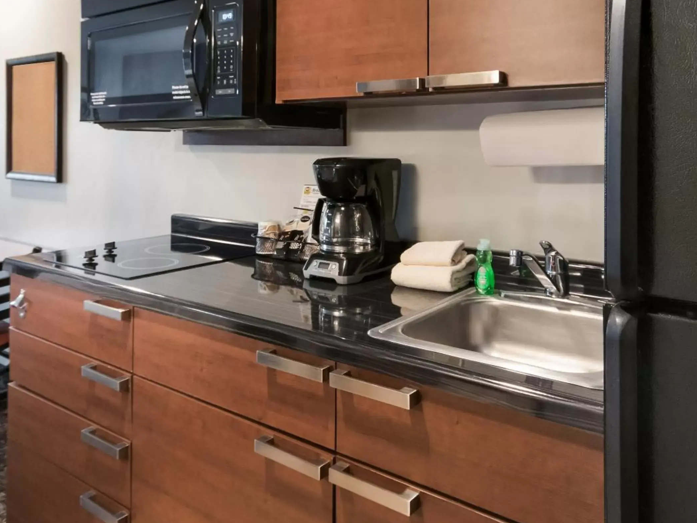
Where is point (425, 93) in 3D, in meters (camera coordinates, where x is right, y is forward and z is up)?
(0.18, 1.38, 0.39)

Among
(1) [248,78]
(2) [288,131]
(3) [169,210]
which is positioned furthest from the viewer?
(3) [169,210]

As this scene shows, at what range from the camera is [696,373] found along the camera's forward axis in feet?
2.17

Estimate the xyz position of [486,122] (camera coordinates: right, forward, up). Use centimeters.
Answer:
(34, 146, 34)

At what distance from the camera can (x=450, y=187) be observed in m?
1.73

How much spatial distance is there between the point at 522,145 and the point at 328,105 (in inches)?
25.9

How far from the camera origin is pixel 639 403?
71 cm

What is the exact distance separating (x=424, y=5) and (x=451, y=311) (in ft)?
2.31

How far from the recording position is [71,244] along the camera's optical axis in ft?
9.90

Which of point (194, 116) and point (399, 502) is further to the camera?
point (194, 116)

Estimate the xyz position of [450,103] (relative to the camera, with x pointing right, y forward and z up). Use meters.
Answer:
(0.29, 1.67, 0.45)

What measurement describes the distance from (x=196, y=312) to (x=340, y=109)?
2.79 ft

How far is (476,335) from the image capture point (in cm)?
147

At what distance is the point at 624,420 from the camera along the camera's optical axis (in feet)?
2.31

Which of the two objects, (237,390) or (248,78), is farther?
(248,78)

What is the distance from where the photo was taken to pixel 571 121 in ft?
4.32

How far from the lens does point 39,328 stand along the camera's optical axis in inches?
74.6

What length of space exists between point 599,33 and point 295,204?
4.11 feet

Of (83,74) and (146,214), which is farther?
(146,214)

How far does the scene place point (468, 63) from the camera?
127cm

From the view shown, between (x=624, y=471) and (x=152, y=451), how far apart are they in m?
1.19

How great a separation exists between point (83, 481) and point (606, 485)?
4.93ft

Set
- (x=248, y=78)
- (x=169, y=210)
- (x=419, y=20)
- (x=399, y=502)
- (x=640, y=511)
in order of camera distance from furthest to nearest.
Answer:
(x=169, y=210)
(x=248, y=78)
(x=419, y=20)
(x=399, y=502)
(x=640, y=511)
